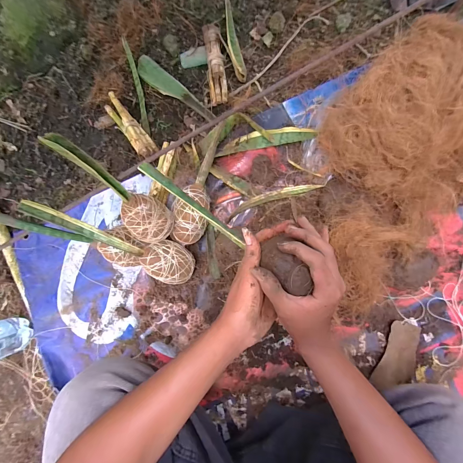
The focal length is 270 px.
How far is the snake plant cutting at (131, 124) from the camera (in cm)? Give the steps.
Opposite edges: (108, 92), (155, 152)
Actual span ~ 14.7 cm
Span in the image = sqrt((155 - 108)**2 + (152 - 92)**2) = 76 px
Distance = focal length * actual span / span in the image = 270 * 14.7 / 76 = 52.2 cm
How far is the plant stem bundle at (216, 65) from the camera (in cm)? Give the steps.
Opposite edges: (210, 23), (220, 104)
Actual span ~ 15.0 cm
Span in the image = sqrt((220 - 210)**2 + (104 - 23)**2) = 82 px
Distance = focal length * actual span / span in the image = 270 * 15.0 / 82 = 49.4 cm
